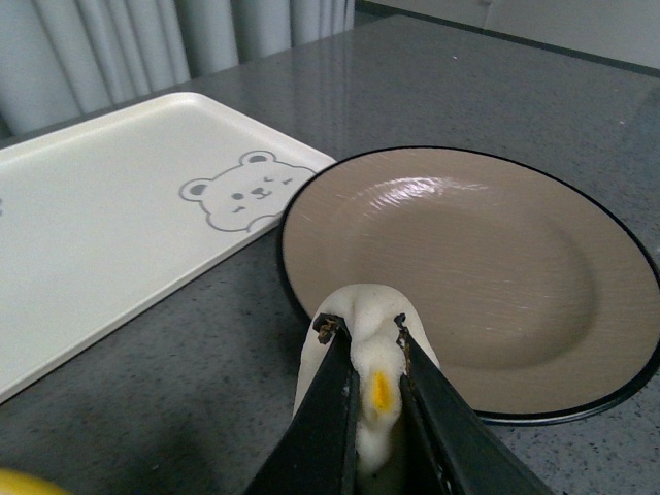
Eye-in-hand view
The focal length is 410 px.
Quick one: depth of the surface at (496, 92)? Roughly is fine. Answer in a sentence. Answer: In camera coordinates, the surface at (496, 92) has a depth of 54 centimetres.
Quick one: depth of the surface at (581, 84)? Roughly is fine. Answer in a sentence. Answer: In camera coordinates, the surface at (581, 84) has a depth of 57 centimetres.
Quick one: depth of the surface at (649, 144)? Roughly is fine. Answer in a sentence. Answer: In camera coordinates, the surface at (649, 144) has a depth of 44 centimetres.
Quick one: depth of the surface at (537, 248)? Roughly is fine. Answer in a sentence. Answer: In camera coordinates, the surface at (537, 248) has a depth of 28 centimetres.
